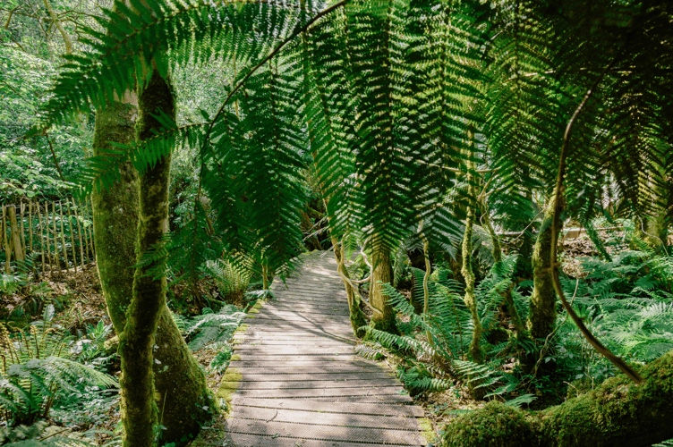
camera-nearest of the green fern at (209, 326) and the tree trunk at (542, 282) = The tree trunk
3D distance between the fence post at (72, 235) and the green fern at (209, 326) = 2.2 metres
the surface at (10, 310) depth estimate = 4.1 metres
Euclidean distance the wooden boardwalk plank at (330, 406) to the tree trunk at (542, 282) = 1.8 metres
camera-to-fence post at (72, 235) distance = 4.8 metres
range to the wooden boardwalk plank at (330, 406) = 2.8 metres
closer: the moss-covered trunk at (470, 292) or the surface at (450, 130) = The surface at (450, 130)
